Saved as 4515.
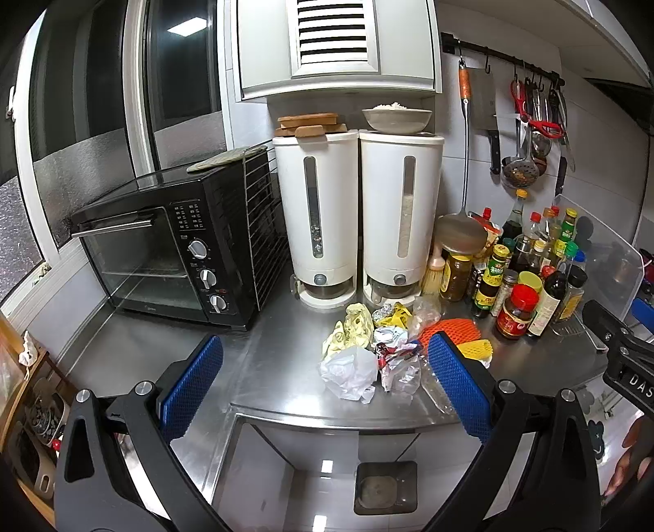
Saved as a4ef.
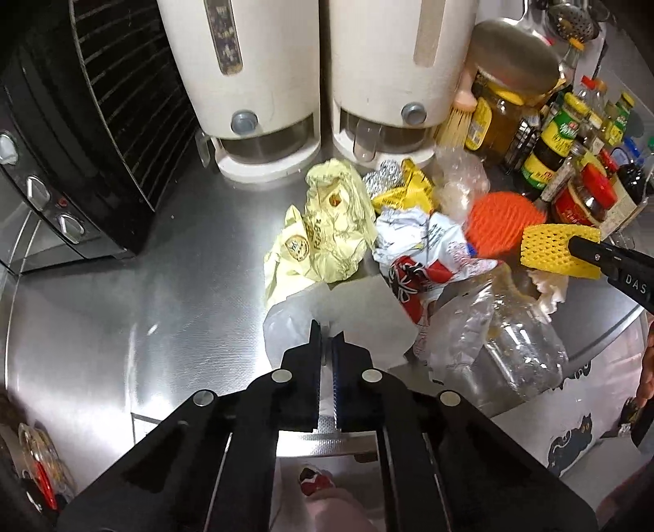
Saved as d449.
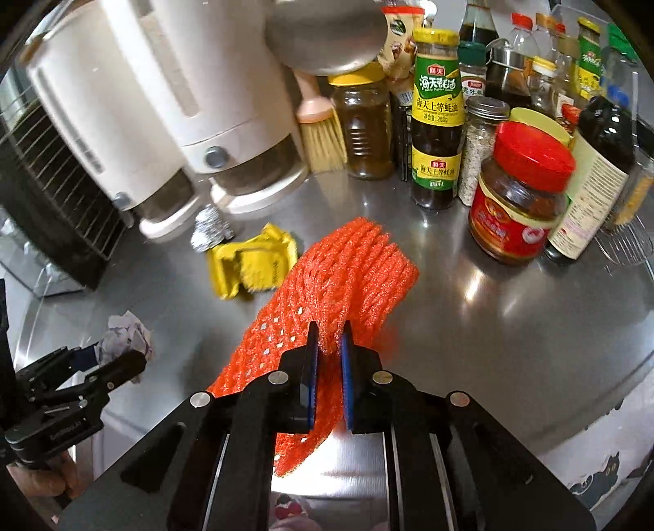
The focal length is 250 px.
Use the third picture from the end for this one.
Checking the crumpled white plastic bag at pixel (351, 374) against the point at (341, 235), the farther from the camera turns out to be the point at (341, 235).
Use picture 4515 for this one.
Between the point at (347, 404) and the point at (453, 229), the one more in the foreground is the point at (347, 404).
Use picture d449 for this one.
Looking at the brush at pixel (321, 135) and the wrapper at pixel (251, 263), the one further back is the brush.
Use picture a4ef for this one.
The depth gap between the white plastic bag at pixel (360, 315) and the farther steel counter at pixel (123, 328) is 0.07 meters.
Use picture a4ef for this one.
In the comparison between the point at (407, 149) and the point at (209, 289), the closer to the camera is the point at (209, 289).
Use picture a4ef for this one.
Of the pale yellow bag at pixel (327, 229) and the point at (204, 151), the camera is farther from the point at (204, 151).
